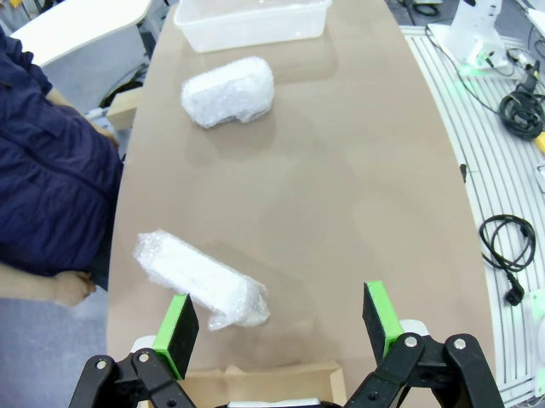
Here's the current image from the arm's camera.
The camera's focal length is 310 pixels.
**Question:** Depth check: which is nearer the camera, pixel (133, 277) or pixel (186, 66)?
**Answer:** pixel (133, 277)

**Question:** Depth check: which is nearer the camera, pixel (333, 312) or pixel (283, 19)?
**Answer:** pixel (333, 312)

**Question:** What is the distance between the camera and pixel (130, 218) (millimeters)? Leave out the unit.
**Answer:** 490

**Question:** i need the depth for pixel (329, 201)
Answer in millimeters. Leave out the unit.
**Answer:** 462

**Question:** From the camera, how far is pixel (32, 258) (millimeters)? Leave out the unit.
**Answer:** 466

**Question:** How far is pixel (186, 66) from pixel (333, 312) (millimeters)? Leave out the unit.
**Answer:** 574

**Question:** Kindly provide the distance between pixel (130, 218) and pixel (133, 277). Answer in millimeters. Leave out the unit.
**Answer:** 103

